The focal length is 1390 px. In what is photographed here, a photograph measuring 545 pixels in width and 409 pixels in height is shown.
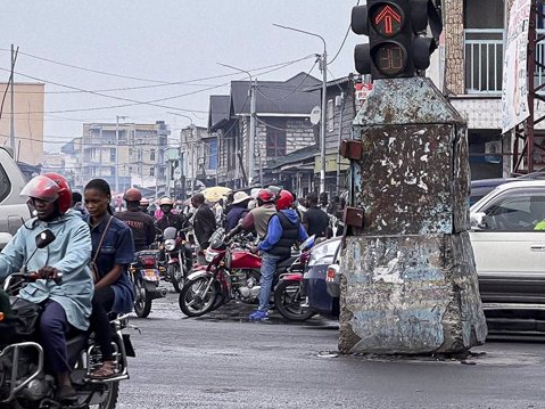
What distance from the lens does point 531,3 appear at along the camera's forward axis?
930 inches

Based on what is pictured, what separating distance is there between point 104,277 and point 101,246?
230 millimetres

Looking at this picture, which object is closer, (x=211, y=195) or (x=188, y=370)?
(x=188, y=370)

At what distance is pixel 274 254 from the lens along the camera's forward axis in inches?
770

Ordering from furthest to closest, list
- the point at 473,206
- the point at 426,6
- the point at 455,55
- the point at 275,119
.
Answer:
the point at 275,119, the point at 455,55, the point at 473,206, the point at 426,6

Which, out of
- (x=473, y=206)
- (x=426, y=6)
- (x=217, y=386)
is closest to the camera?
(x=217, y=386)

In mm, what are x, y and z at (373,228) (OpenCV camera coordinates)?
(1023, 241, 14040)

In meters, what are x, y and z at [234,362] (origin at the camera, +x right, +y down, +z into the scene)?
(-0.36, 1.52, 13.41)

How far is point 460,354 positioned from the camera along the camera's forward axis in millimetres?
13822

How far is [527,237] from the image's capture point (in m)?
16.4

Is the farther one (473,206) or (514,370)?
(473,206)

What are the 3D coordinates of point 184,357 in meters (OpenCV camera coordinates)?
(-0.87, 1.51, 13.79)

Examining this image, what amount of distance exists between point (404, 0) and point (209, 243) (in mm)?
9136

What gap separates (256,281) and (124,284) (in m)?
11.2

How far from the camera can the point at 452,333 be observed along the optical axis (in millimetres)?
13648

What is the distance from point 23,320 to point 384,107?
6.67 metres

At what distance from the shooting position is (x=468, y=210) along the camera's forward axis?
47.2 ft

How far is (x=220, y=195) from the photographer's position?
5106 cm

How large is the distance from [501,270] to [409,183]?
9.72 feet

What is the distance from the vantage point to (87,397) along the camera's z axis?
28.6ft

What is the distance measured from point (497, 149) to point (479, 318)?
17522 mm

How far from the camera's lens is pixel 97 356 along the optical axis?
347 inches

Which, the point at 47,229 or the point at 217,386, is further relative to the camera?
the point at 217,386
